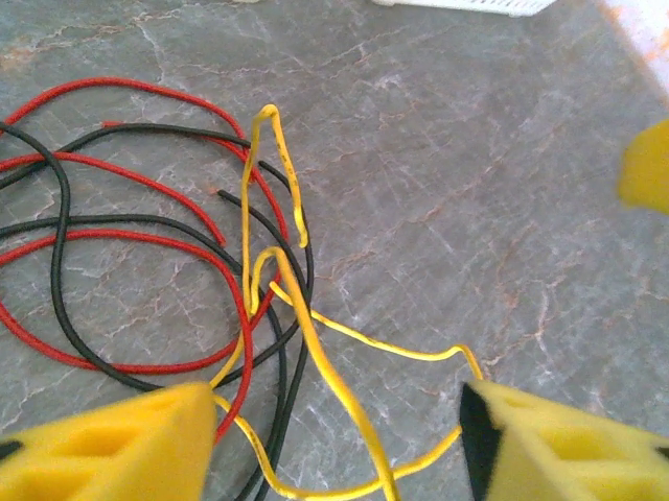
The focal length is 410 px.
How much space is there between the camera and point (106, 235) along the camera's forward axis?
0.562 feet

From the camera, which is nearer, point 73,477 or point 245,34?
point 73,477

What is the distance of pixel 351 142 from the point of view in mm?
246

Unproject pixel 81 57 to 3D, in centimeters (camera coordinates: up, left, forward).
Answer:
(9.5, 12.1, 19.9)

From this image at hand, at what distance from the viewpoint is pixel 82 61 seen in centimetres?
19.8

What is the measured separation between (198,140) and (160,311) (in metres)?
0.089

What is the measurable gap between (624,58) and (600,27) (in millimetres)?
44

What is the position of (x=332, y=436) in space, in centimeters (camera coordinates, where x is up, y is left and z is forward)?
(-8.1, -0.1, 17.9)

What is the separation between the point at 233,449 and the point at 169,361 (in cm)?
4.3

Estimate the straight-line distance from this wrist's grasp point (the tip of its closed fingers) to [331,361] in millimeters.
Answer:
99

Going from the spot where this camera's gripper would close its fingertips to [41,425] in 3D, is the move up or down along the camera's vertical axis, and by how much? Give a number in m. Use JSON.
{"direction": "down", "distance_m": 0.026}

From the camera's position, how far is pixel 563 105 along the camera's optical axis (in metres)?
0.358

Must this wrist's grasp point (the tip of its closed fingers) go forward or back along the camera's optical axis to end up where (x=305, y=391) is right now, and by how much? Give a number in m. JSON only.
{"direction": "forward", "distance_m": 0.088}

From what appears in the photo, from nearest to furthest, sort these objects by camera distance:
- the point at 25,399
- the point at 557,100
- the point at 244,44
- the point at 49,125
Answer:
the point at 25,399
the point at 49,125
the point at 244,44
the point at 557,100

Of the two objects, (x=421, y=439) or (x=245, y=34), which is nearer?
(x=421, y=439)

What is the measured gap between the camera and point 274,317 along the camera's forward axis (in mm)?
185

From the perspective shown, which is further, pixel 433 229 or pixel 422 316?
pixel 433 229

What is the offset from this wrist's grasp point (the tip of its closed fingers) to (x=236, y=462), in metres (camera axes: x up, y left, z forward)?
(-0.049, 0.038, 0.067)

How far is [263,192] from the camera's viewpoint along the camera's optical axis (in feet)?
0.673

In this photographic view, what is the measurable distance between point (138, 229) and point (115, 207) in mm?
14

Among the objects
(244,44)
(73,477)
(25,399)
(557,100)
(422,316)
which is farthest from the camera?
(557,100)

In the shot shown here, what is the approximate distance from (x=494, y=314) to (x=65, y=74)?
0.843ft

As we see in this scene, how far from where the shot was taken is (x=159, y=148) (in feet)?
0.647

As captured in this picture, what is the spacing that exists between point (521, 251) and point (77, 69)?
10.69 inches

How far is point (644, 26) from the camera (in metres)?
0.485

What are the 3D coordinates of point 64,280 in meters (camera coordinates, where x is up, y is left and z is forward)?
(-0.011, 0.105, 0.161)

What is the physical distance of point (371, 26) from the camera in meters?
0.294
